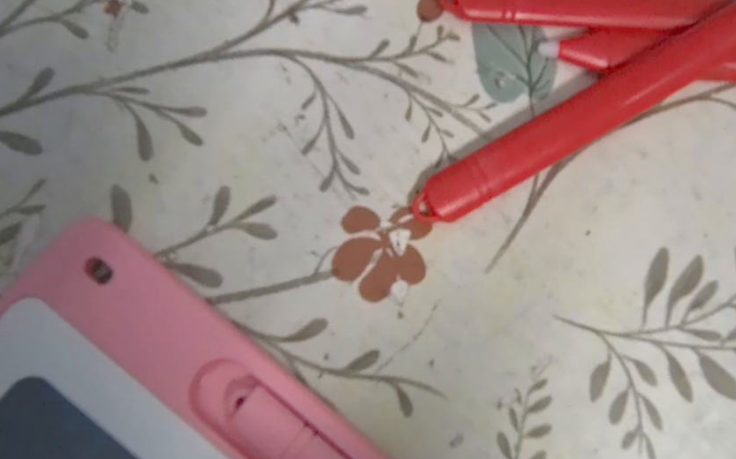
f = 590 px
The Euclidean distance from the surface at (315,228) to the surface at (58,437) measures 0.052 metres.
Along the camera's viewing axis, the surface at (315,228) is 0.114 metres out.
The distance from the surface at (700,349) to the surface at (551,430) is 0.034 metres.
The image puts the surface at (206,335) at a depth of 0.106 metres.
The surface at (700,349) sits 0.109 metres from the camera.
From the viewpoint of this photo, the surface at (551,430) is 0.106 metres away.
